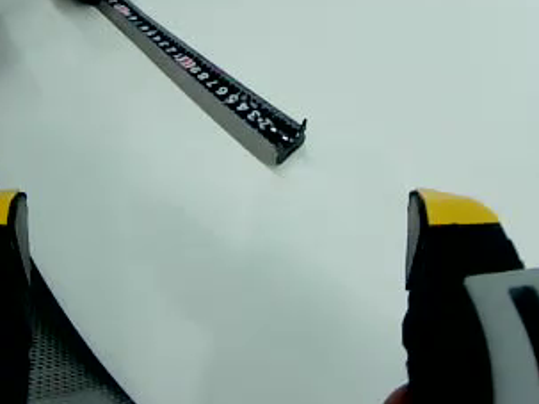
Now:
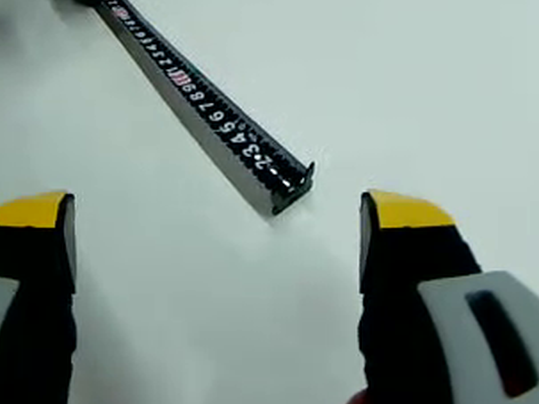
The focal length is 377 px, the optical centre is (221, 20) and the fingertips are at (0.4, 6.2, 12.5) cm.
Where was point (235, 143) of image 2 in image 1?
[241, 111]
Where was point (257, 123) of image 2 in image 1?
[256, 94]
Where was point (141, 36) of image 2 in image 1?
[145, 29]
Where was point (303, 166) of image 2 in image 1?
[296, 123]
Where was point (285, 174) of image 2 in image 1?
[283, 130]
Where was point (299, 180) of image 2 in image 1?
[295, 135]
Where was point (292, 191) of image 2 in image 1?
[290, 144]
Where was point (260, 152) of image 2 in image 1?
[260, 116]
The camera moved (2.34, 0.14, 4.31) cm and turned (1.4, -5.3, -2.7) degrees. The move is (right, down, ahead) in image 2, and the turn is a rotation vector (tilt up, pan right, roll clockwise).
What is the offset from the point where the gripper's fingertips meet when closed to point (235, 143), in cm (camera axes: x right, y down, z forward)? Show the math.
In image 1: (241, 111)
Lens distortion: small
With the camera's turn undone = (241, 111) rotated by (-1.4, 5.3, 2.7) degrees = (272, 123)
Parallax in x = 272 - 235 = 37 px
Pixels from centre = 272 - 221 = 51 px
Depth = (focal length * move right - pixels from centre * move ahead) / parallax = (377 * 2.34 - 51 * 4.31) / 37 = (882.18 - 219.81) / 37 = 662.37 / 37 = 17.9 cm
Right of the camera: about 0.7 cm
Down from the camera: about 6.1 cm
From the fingertips = (right, down, depth) - fingertips = (0.7, 6.1, 17.9) - (0.4, 6.2, 12.5) = (0.3, -0.1, 5.4) cm
Between the fingers? no
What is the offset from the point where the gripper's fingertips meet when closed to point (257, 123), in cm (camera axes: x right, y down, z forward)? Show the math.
In image 1: (256, 94)
Lens distortion: small
With the camera's turn undone = (256, 94) rotated by (-1.4, 5.3, 2.7) degrees = (288, 107)
Parallax in x = 288 - 257 = 31 px
Pixels from centre = 288 - 221 = 67 px
Depth = (focal length * move right - pixels from centre * move ahead) / parallax = (377 * 2.34 - 67 * 4.31) / 31 = (882.18 - 288.77) / 31 = 593.41 / 31 = 19.1 cm
Right of the camera: about 1.9 cm
Down from the camera: about 5.4 cm
From the fingertips = (right, down, depth) - fingertips = (1.9, 5.4, 19.1) - (0.4, 6.2, 12.5) = (1.5, -0.8, 6.6) cm
Between the fingers? no
